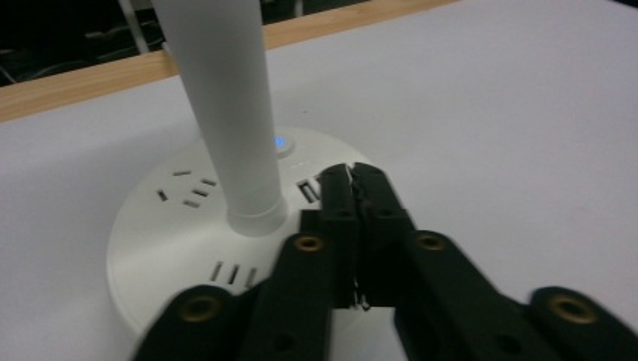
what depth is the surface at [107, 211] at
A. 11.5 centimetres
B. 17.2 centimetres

B. 17.2 centimetres

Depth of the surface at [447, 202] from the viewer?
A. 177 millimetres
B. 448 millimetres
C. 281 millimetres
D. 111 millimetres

A. 177 millimetres

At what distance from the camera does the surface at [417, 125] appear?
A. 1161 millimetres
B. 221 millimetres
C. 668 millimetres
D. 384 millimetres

B. 221 millimetres

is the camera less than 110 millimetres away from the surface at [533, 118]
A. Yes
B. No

B. No

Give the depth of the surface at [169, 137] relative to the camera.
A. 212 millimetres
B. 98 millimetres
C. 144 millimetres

A. 212 millimetres

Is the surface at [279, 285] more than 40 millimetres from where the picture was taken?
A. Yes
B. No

A. Yes

